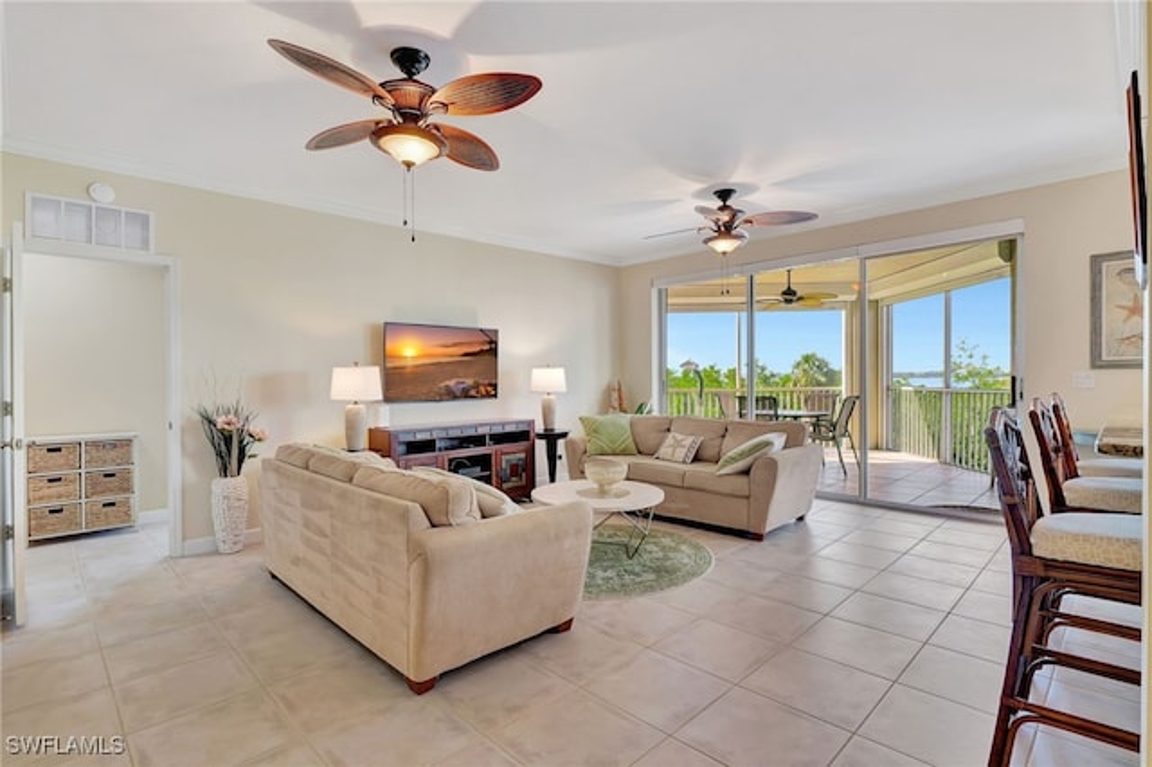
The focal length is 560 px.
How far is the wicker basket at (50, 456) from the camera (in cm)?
439.1
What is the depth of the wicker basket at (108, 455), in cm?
461.7
